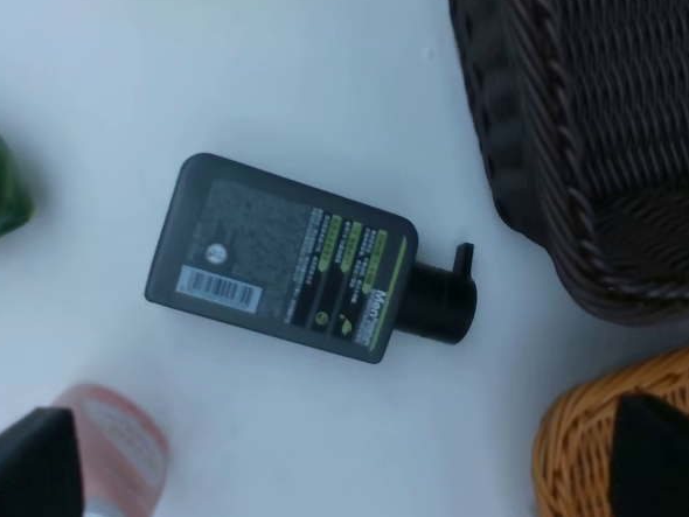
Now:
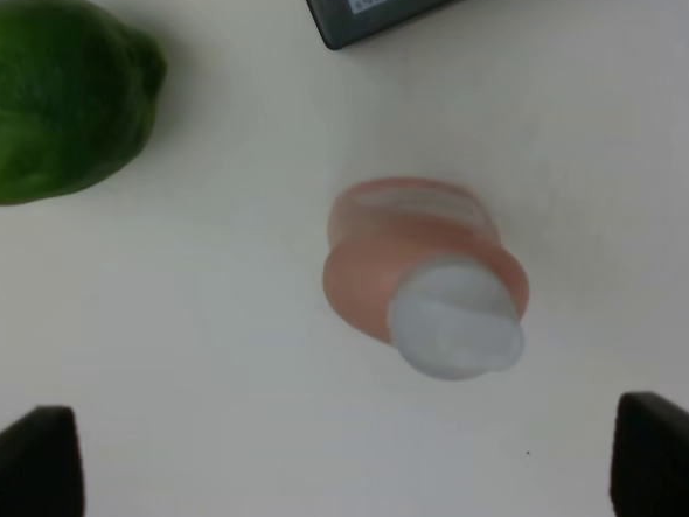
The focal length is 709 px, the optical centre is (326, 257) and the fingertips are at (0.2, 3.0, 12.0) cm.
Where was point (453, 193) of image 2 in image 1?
[156, 441]
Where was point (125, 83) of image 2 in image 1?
out of view
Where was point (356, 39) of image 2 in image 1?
[167, 305]
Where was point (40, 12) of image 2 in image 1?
out of view
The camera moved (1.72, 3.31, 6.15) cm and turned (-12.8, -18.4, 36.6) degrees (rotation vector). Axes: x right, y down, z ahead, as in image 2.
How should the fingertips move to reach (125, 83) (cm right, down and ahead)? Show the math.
In image 1: out of view, so can't triangulate
Estimated depth ≈ 20.0 cm
Right of the camera = (x - centre x) * depth / focal length = (125 - 326) * 20.0 / 709 = -5.7 cm
Down from the camera = (y - centre y) * depth / focal length = (83 - 257) * 20.0 / 709 = -4.9 cm
Offset = (right, down, depth) - fingertips = (-5.7, -4.9, 20.0) - (0.2, 3.0, 12.0) = (-5.9, -7.9, 8.0) cm
Is that point where the fingertips would close? no
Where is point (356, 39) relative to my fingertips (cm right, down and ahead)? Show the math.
In image 1: (167, 305)
Lens distortion: small
With the camera's turn undone = (167, 305) rotated by (12.8, 18.4, -36.6) degrees = (393, 169)
Shift in y = 169 - 39 = 130 px
Pixels from centre = 169 - 257 = -88 px
Depth = (focal length * move down - pixels from centre * move ahead) / shift = (709 * 3.31 - (-88) * 6.15) / 130 = (2346.79 - (-541.2)) / 130 = 2887.99 / 130 = 22.2 cm
Right of the camera = (x - centre x) * depth / focal length = (356 - 326) * 22.2 / 709 = 0.9 cm
Down from the camera = (y - centre y) * depth / focal length = (39 - 257) * 22.2 / 709 = -6.8 cm
Offset = (right, down, depth) - fingertips = (0.9, -6.8, 22.2) - (0.2, 3.0, 12.0) = (0.7, -9.8, 10.2) cm
Is that point where the fingertips would close? no
